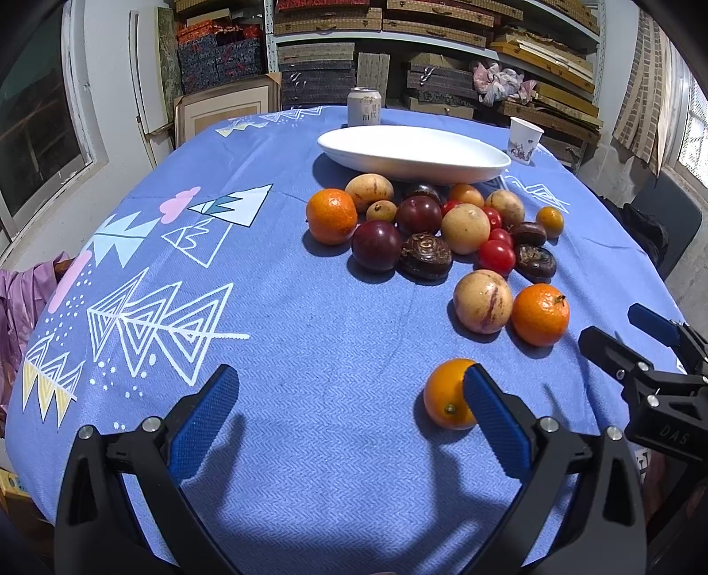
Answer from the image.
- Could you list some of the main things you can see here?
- Fruit, a white plate, a can, a paper cup, a blue tablecloth and shelves of boxes
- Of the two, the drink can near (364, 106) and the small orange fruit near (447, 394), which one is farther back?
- the drink can
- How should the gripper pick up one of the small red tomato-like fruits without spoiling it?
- Gently, with a light squeeze
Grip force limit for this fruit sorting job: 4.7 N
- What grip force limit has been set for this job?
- 4.7 N
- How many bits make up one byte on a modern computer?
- Eight bits
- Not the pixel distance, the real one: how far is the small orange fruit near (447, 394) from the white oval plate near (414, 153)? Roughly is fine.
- about 374 mm
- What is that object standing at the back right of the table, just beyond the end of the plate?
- It is a white paper cup with a printed pattern.
